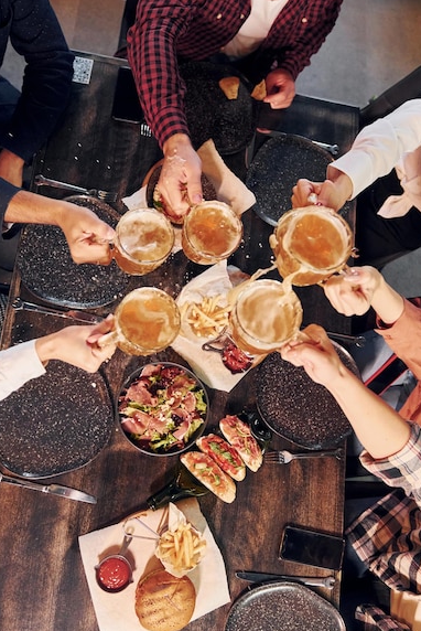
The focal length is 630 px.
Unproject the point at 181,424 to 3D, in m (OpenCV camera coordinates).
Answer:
(-0.09, 0.34, 1.95)

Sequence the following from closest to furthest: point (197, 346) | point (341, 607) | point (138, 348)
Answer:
point (138, 348)
point (197, 346)
point (341, 607)

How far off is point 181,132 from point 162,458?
106 cm

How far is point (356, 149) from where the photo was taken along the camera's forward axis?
213 centimetres

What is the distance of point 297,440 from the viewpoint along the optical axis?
6.65 feet

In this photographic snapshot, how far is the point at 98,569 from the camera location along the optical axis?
6.08ft

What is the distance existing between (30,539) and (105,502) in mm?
239

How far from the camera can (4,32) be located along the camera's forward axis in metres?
2.21

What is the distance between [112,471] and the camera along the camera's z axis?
1944 mm

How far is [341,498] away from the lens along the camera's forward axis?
80.7 inches

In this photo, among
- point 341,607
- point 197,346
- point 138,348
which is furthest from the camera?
point 341,607

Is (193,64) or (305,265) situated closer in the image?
(305,265)

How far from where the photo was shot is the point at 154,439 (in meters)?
1.93

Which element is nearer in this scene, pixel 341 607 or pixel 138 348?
pixel 138 348

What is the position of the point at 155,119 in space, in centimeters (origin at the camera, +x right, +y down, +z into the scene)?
(-18, -65, 208)

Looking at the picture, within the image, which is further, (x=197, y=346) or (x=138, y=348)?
(x=197, y=346)

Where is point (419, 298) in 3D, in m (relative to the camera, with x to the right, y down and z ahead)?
(0.78, -0.06, 2.33)

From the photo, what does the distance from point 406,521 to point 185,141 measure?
1594 mm

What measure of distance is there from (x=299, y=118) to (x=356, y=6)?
232cm

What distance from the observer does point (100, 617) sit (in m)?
1.83

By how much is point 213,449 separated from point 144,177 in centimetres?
97

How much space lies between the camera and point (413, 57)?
4.22 m

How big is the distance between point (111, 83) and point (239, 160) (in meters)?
0.55
